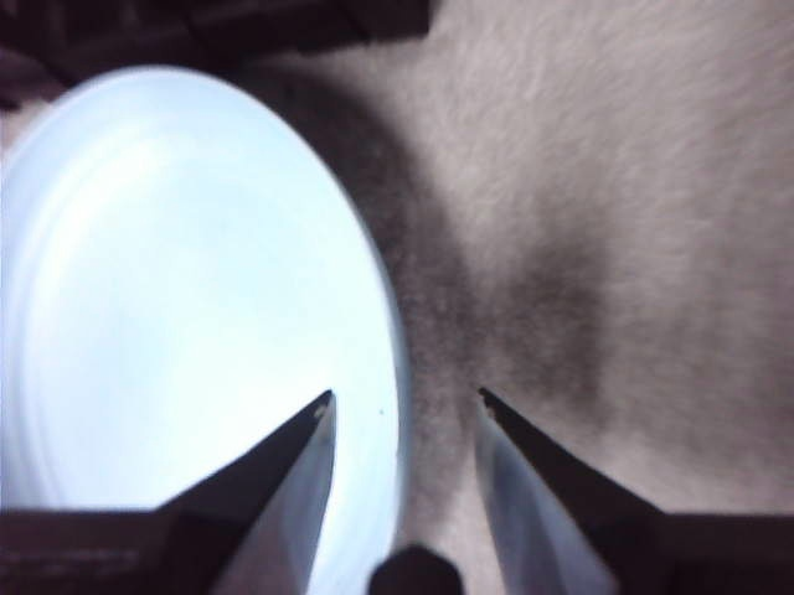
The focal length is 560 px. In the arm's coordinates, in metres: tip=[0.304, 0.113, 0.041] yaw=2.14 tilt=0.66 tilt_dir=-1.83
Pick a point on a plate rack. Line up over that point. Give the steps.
Plate rack: pixel (297, 19)
Where the gripper would land: (462, 416)
Offset right in the picture: about -0.042 m
Offset up in the picture: about 0.111 m
Picture right, in the arm's axes = (cos(yaw), sin(yaw)) = (cos(2.14), sin(2.14)) = (-0.539, 0.842)
Picture up, in the arm's axes = (-sin(yaw), cos(yaw)) = (-0.842, -0.539)
Move = offset right * picture right + offset up * picture up = -0.042 * (-0.539, 0.842) + 0.111 * (-0.842, -0.539) = (-0.071, -0.095) m
New position = tip + move = (0.304, 0.113) + (-0.071, -0.095) = (0.233, 0.018) m
Distance to move = sqrt((-0.071)^2 + (-0.095)^2) = 0.119 m
Lined up before moving (within 0.02 m)? 0.119 >= 0.02, so no
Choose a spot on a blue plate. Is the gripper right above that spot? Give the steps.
Blue plate: pixel (173, 311)
Where the gripper would land: (462, 416)
Offset right in the picture: about -0.107 m
Offset up in the picture: about 0.031 m
Picture right, in the arm's axes = (cos(yaw), sin(yaw)) = (cos(2.14), sin(2.14)) = (-0.539, 0.842)
Picture up, in the arm's axes = (-sin(yaw), cos(yaw)) = (-0.842, -0.539)
Move = offset right * picture right + offset up * picture up = -0.107 * (-0.539, 0.842) + 0.031 * (-0.842, -0.539) = (0.032, -0.107) m
New position = tip + move = (0.304, 0.113) + (0.032, -0.107) = (0.336, 0.006) m
Distance to move = sqrt(0.032^2 + (-0.107)^2) = 0.112 m
Lined up (within 0.02 m)? 0.112 >= 0.02, so no
